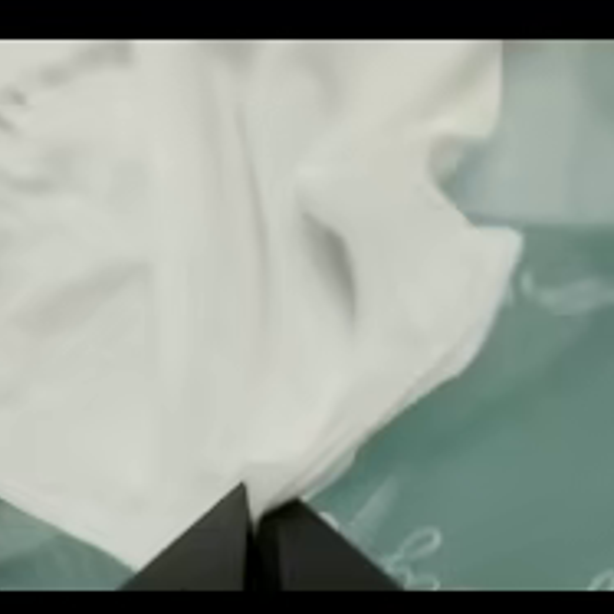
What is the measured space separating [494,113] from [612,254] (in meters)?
0.06

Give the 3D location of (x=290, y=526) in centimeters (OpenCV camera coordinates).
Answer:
(-0.3, 4.7, 15.8)

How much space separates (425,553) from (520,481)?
2.21 inches

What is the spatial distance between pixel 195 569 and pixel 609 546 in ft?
0.64

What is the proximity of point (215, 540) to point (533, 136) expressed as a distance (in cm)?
16.6

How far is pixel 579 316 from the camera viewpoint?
256 mm

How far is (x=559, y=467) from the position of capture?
0.904ft

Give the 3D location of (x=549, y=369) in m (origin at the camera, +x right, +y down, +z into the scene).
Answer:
(0.084, 0.022, 0.266)

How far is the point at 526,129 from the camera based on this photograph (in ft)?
0.81

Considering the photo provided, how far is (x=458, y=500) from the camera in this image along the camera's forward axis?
0.30 m

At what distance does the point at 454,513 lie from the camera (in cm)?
30.2

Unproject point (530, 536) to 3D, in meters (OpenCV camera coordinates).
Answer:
(0.085, 0.088, 0.289)

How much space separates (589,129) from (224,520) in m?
0.16

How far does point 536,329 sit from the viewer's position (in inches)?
10.37

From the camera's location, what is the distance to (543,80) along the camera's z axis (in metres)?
0.24

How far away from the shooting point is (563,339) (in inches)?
10.26

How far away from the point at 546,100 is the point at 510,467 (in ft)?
0.43

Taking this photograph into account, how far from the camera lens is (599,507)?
27.3cm
